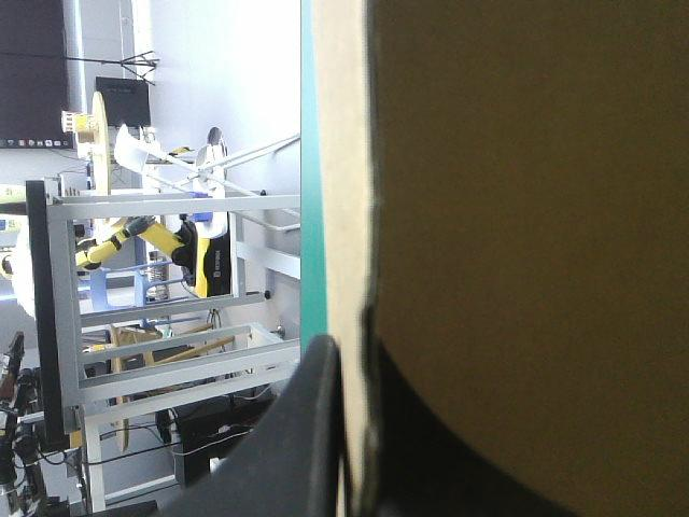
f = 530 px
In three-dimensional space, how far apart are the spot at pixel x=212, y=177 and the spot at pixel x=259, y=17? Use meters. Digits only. 1.02
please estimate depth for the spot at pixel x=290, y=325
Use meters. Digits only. 2.75
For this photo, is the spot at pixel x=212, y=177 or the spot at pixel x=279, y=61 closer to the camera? spot at pixel x=212, y=177
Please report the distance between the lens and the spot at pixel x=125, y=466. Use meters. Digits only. 2.51
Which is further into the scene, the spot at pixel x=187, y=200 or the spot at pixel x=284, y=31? spot at pixel x=284, y=31
